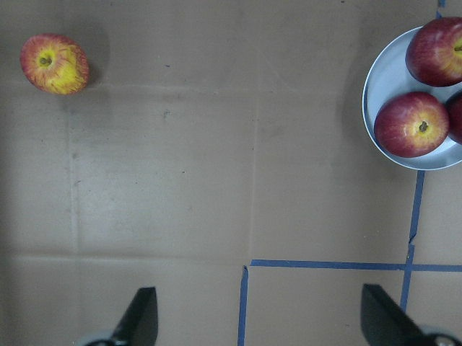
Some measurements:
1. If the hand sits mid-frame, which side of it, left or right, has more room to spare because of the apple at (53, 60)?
Right
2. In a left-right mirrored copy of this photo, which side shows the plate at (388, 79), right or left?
Left
